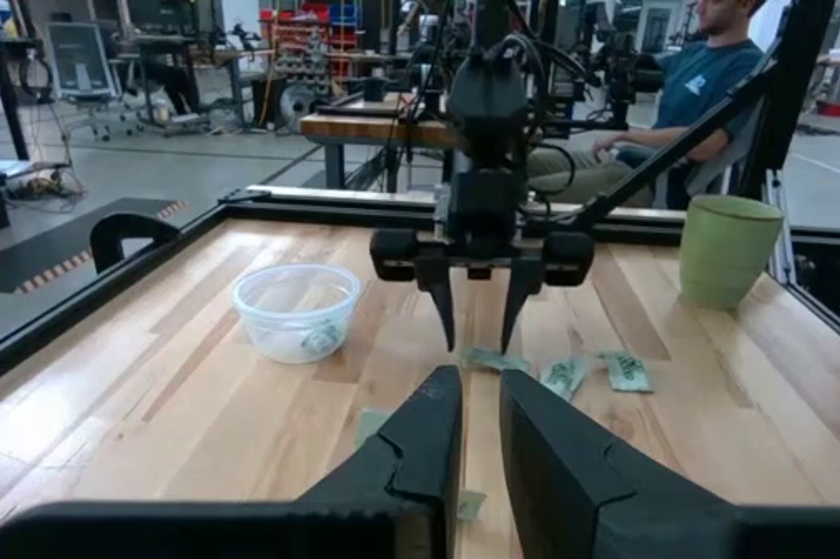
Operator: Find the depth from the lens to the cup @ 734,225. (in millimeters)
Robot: About 522 millimeters
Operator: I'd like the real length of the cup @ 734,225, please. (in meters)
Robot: About 0.118 meters
